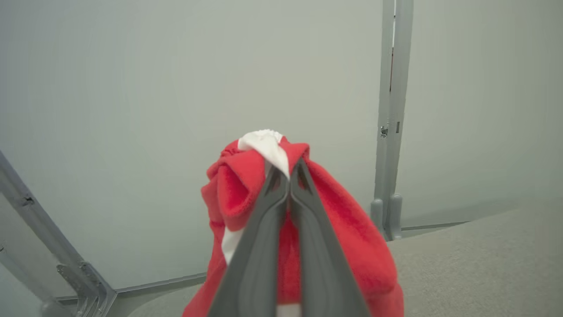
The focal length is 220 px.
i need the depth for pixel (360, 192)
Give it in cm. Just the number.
68.6
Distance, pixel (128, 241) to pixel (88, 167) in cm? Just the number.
25.2
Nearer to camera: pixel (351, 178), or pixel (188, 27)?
pixel (188, 27)
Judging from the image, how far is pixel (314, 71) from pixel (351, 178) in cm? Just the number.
33.9
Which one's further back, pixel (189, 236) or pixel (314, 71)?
pixel (189, 236)
